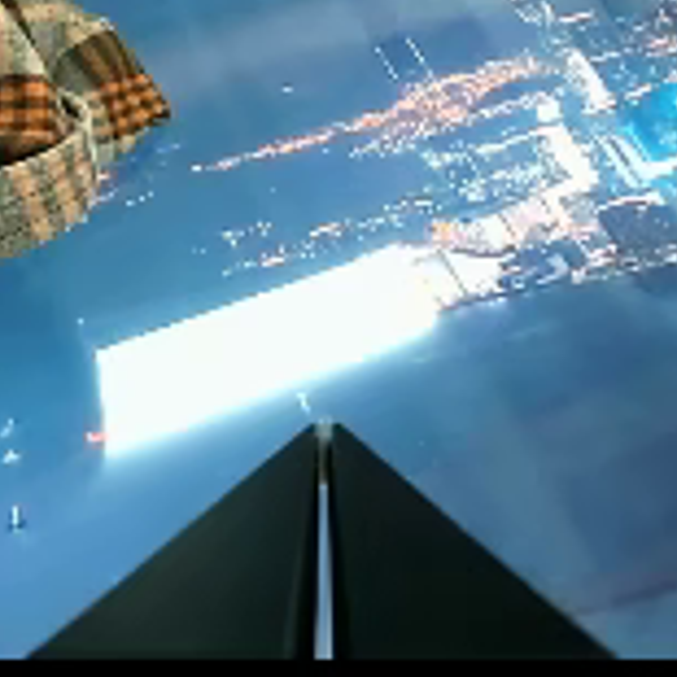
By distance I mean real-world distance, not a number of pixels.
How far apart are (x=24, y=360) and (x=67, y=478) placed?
62mm

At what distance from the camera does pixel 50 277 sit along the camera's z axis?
1.711 feet

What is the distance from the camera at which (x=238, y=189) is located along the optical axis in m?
0.567

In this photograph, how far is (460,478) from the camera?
1.666ft

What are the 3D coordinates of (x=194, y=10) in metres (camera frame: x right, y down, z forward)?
(-0.086, -0.196, 0.620)

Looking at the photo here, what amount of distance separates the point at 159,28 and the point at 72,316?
19.8 cm

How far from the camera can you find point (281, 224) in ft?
1.834

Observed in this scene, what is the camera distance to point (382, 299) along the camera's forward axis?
540 mm

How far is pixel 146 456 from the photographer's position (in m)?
0.486

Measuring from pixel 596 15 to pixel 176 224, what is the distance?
30.5cm

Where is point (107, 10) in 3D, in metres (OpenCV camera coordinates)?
(-0.133, -0.188, 0.593)

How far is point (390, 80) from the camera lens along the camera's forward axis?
61.5cm

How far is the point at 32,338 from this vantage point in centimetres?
50.2

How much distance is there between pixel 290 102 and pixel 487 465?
23.9cm

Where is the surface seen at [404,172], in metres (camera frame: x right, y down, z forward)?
(0.037, -0.093, 0.587)

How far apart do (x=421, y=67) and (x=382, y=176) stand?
0.081 meters

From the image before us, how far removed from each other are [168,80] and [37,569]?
0.281m

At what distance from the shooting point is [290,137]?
582mm
